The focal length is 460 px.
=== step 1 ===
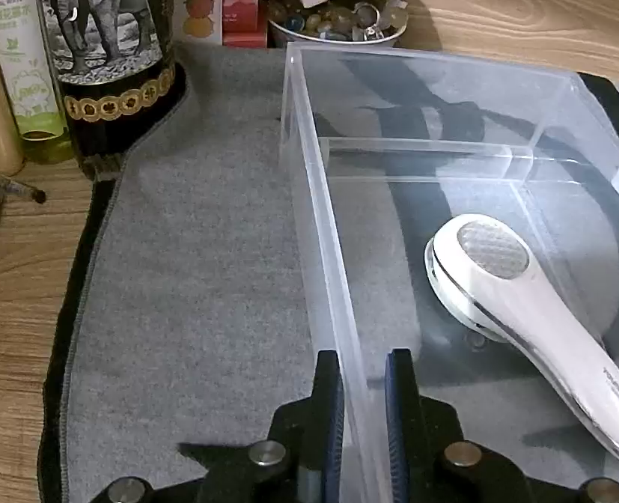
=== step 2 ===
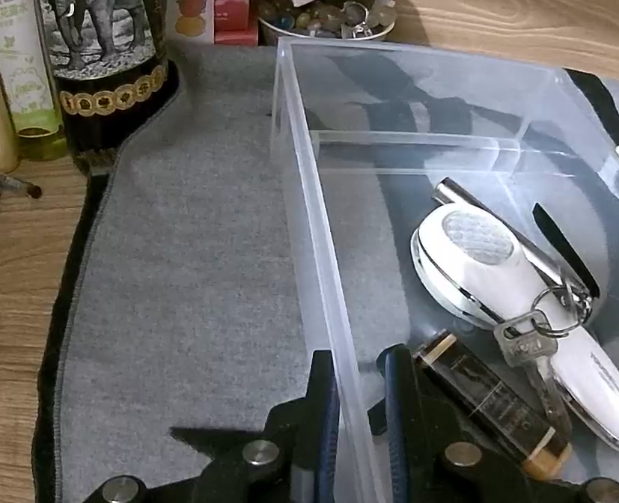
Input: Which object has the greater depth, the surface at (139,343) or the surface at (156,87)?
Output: the surface at (156,87)
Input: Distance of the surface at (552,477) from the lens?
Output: around 15.7 cm
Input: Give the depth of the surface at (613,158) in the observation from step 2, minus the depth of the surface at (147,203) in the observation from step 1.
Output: -4.2 cm
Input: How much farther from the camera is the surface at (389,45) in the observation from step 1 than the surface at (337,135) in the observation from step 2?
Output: 5.1 cm
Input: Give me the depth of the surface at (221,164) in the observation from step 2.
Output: around 25.2 cm
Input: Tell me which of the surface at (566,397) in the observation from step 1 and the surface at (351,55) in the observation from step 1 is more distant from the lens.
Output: the surface at (351,55) in the observation from step 1
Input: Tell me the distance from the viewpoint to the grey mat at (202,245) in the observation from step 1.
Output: around 22.0 cm
